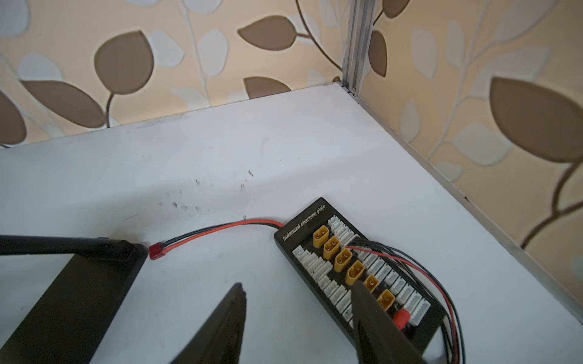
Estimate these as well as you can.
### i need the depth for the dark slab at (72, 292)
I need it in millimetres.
Somewhere near 188 mm.

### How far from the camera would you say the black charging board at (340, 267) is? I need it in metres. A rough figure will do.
About 0.18 m.

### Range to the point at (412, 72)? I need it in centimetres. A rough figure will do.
31 cm.

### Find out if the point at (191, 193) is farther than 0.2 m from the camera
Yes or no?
Yes

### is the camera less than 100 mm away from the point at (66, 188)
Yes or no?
No

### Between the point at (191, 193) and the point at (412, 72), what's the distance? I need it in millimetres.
About 357 mm, straight-line.

